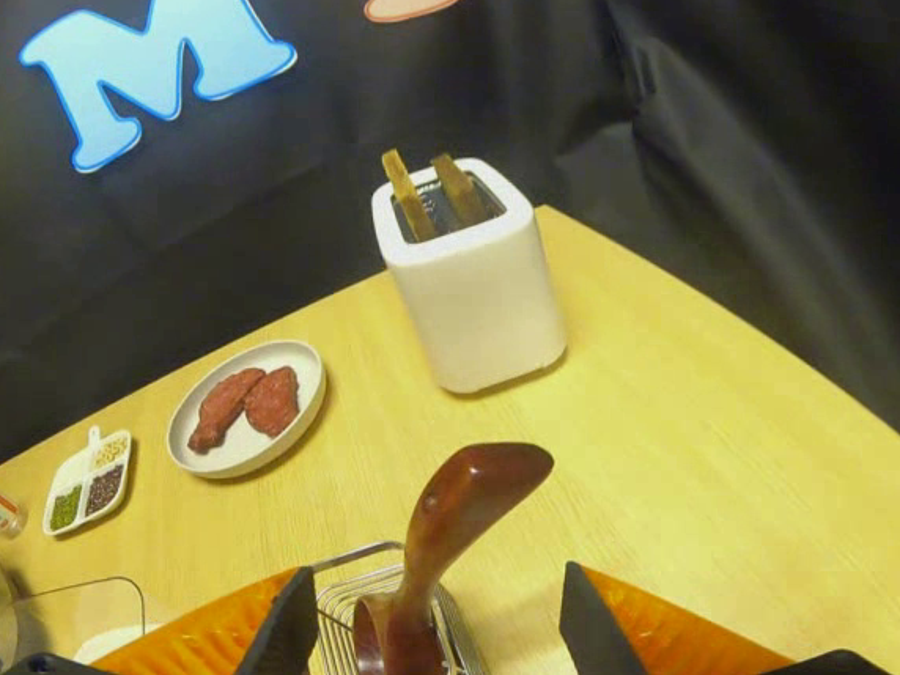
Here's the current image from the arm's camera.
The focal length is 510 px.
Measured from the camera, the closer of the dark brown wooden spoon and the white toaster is the dark brown wooden spoon.
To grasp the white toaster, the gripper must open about 110mm.
